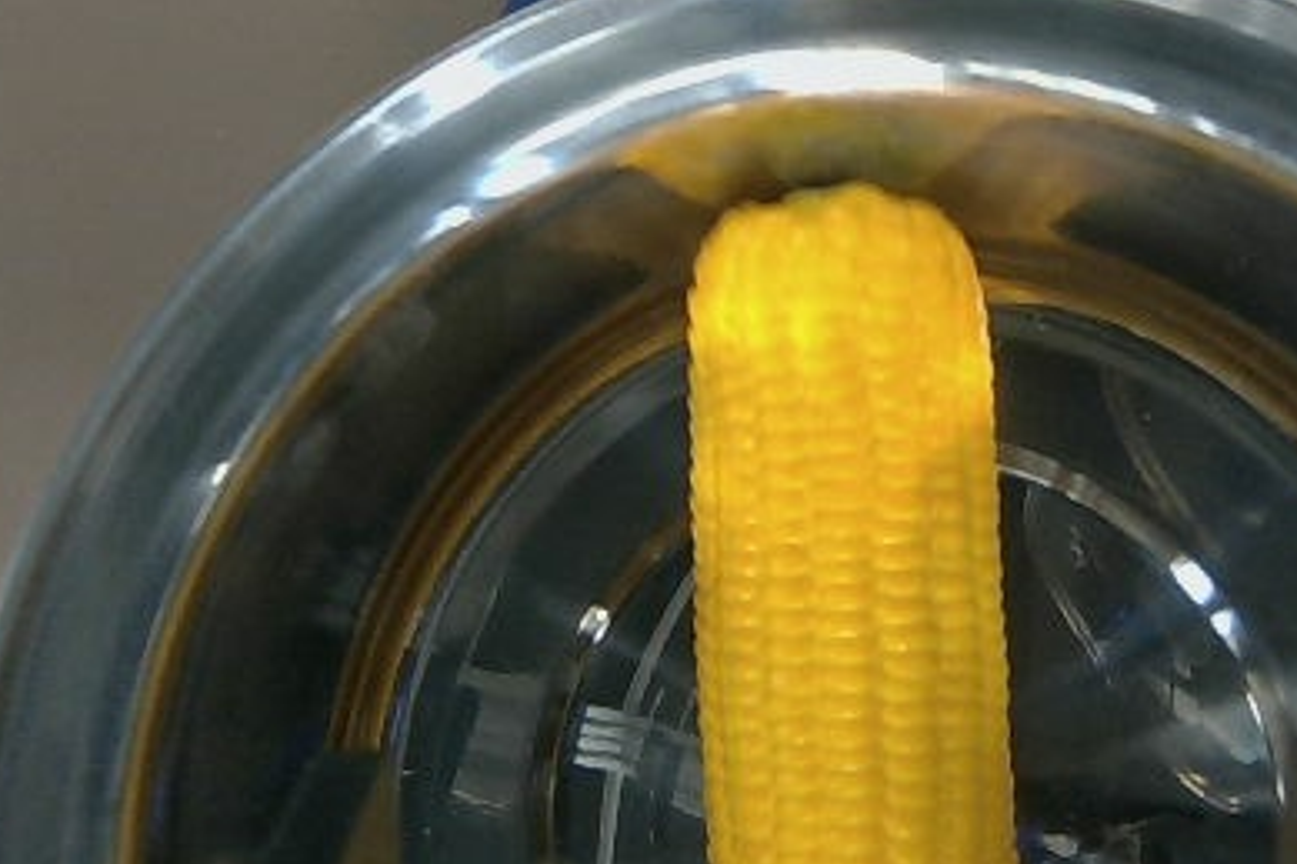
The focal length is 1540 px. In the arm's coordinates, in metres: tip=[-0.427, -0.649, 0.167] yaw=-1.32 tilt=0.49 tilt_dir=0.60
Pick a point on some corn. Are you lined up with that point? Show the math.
Corn: pixel (841, 365)
Going straight down, the gripper lands at: (876, 790)
Offset right in the image: about -0.002 m
Offset up in the image: about 0.061 m
Image right, in the arm's axes = (cos(yaw), sin(yaw)) = (cos(-1.32), sin(-1.32)) = (0.248, -0.969)
Image up, in the arm's axes = (-sin(yaw), cos(yaw)) = (0.969, 0.248)
Move = offset right * image right + offset up * image up = -0.002 * (0.248, -0.969) + 0.061 * (0.969, 0.248) = (0.059, 0.017) m
New position = tip + move = (-0.427, -0.649) + (0.059, 0.017) = (-0.368, -0.632) m
Distance to move = sqrt(0.059^2 + 0.017^2) = 0.061 m
Lined up (within 0.02 m)? 0.061 >= 0.02, so no
